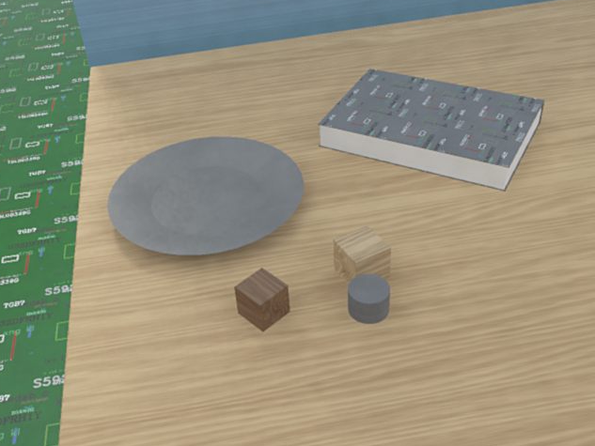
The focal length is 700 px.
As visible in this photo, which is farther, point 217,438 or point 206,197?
point 206,197

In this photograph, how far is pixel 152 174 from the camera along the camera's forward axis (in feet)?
2.791

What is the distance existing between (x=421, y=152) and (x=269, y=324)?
0.302 meters

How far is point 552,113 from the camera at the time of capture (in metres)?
0.930

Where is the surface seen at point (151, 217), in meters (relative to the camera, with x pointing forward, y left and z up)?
(0.792, 0.167, 0.007)

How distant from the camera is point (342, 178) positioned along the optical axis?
0.841 meters

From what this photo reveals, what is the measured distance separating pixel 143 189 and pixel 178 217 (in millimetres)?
70

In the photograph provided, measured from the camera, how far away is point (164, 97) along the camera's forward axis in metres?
1.023

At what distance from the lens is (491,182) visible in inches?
31.87

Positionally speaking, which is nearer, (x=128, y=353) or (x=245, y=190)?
(x=128, y=353)

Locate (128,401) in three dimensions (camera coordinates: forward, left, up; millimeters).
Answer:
(601, 147, -156)

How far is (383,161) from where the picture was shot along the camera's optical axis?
86.3cm

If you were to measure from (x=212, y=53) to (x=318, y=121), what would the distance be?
0.284m

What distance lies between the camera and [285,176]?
82.7 centimetres

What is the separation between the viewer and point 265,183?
83.1 cm

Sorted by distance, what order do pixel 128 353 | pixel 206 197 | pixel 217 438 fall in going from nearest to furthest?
pixel 217 438
pixel 128 353
pixel 206 197

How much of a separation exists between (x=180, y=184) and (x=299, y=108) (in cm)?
22.8

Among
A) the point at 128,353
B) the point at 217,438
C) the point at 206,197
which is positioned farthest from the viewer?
the point at 206,197

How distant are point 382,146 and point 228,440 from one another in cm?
42.4

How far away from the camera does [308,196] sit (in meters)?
0.817

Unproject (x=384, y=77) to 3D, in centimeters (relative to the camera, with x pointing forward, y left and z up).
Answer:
(96.2, -11.9, 19.9)

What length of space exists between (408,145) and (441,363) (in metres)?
0.302
